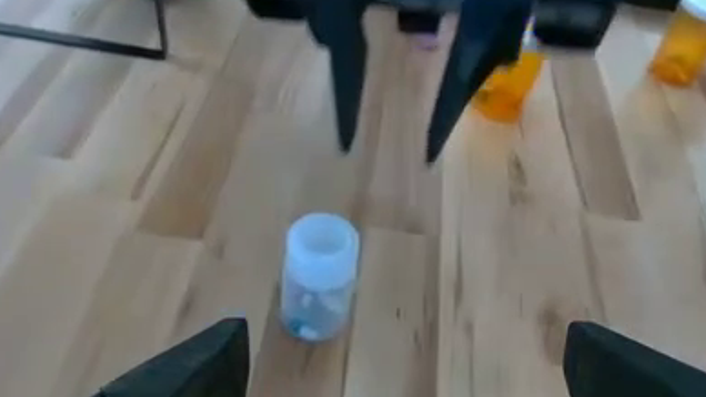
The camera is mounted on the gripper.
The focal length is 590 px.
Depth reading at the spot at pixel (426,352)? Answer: About 29.9 cm
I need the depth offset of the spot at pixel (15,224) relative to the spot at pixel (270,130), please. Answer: About -7.8 cm
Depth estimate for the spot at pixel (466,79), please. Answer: About 28.9 cm
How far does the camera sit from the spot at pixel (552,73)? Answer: About 49.4 cm
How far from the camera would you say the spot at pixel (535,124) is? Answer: About 44.4 cm
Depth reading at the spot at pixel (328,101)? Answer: About 43.3 cm
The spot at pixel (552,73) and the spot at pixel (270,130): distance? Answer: About 24.6 cm
